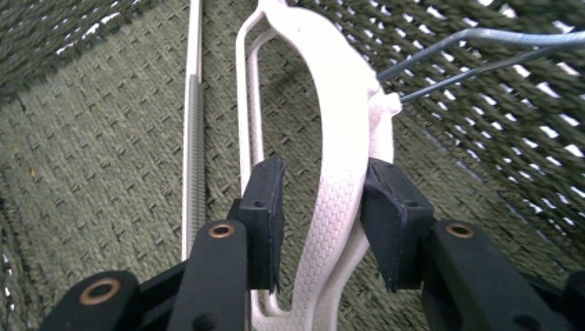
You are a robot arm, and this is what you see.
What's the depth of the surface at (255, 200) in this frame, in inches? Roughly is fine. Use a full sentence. Measured from the camera, the surface at (255, 200) is 3 in away.
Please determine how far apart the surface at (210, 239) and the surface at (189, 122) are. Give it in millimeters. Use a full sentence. In the real scene, the surface at (210, 239) and the surface at (189, 122) are separated by 161 mm, point to point.
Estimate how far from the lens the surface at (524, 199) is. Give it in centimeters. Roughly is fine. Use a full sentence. The distance from the camera to the surface at (524, 199) is 17 cm.
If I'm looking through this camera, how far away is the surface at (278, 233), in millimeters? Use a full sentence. The surface at (278, 233) has a depth from the camera of 82 mm.
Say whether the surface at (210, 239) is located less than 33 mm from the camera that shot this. no
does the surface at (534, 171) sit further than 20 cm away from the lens no
